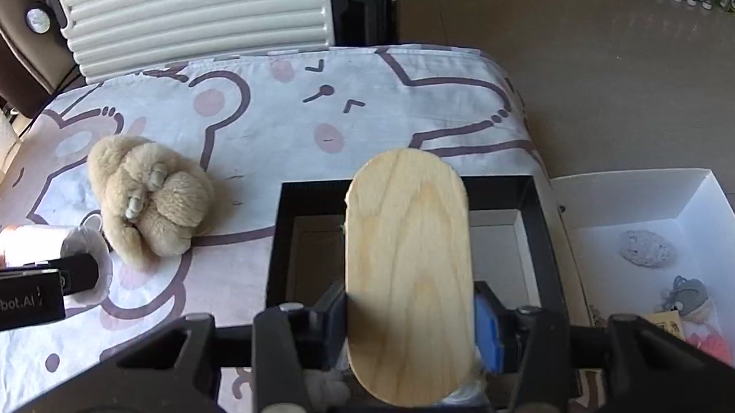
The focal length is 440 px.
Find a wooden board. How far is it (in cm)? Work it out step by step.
Position in the image: (410, 274)
Edge pixels: (345, 280), (472, 274)
Size in pixels = sqrt((472 - 345)^2 + (280 - 274)^2) = 127 px
Physical size: about 3.7 cm
Distance from the camera = focal length * physical size / size in pixels = 440 * 3.7 / 127 = 12.8 cm
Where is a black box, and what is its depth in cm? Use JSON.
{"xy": [540, 222], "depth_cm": 31.2}
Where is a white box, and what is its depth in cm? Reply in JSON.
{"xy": [716, 245], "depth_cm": 48.3}
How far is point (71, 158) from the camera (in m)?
0.435
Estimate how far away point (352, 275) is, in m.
0.125
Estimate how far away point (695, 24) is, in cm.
101.0
